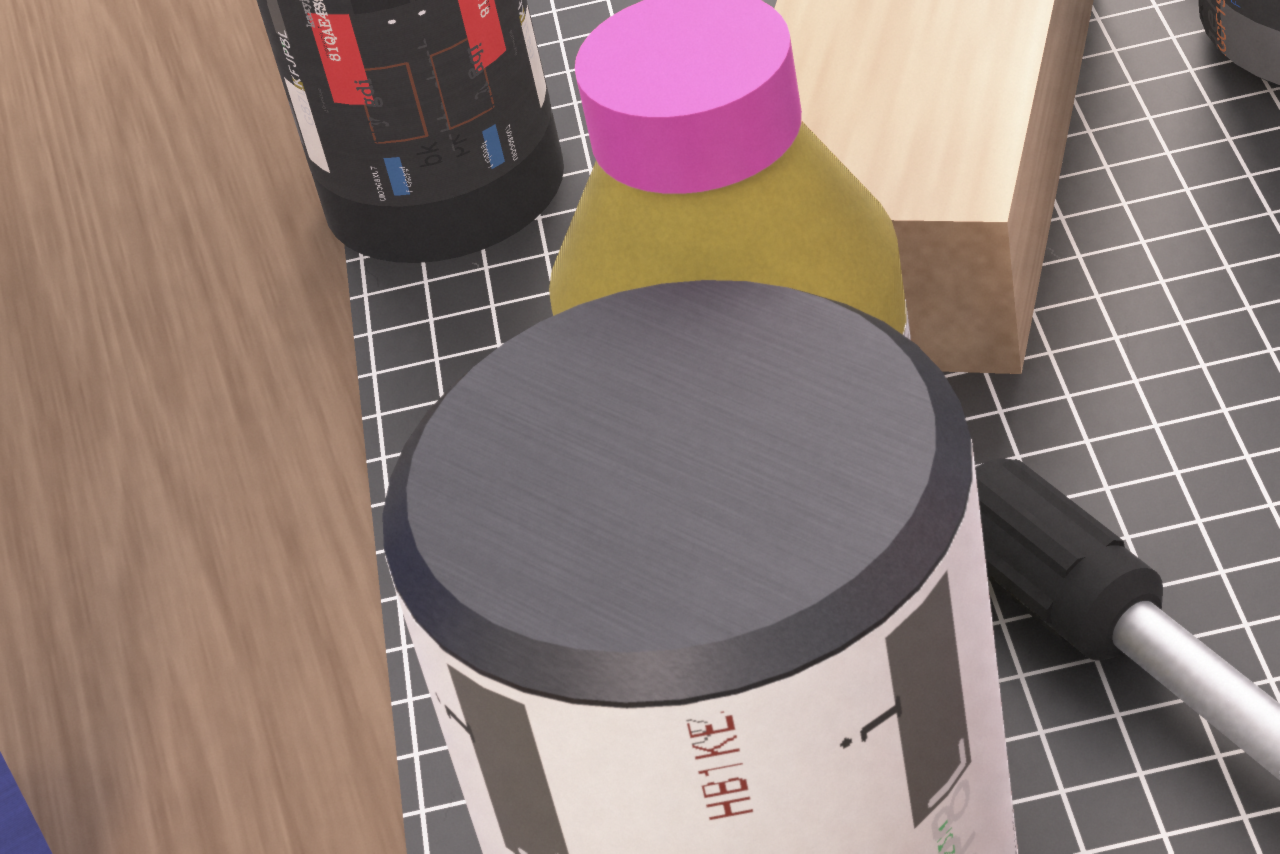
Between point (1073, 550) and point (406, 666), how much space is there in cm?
11.8

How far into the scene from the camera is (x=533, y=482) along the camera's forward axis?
322 mm

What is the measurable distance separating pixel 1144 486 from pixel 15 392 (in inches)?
9.00

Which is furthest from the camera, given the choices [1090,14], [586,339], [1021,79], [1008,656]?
[1090,14]

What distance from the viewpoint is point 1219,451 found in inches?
18.16

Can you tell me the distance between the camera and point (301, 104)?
524 mm

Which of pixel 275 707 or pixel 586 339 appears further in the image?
pixel 275 707

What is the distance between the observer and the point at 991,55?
1.634ft

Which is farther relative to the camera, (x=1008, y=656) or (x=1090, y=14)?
(x=1090, y=14)

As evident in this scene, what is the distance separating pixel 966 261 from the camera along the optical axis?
46.9 centimetres

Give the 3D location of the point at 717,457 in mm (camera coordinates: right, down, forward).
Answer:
(9, 4, 320)

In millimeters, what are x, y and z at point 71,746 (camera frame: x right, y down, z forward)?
(-99, 56, 456)

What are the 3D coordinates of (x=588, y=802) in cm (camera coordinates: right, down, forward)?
(-0.6, 4.5, 31.3)

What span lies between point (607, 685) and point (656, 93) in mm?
92

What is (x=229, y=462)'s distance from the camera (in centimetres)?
50.5

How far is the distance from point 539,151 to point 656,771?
0.833ft

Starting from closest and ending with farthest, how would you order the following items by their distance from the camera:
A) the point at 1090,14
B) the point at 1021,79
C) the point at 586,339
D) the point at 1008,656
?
the point at 586,339, the point at 1008,656, the point at 1021,79, the point at 1090,14

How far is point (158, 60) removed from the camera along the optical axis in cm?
61.5

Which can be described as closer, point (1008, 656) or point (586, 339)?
point (586, 339)

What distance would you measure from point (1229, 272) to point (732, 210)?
6.63 inches

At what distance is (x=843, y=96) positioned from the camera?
1.628ft

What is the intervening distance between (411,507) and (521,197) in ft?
0.734

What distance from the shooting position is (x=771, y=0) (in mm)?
589
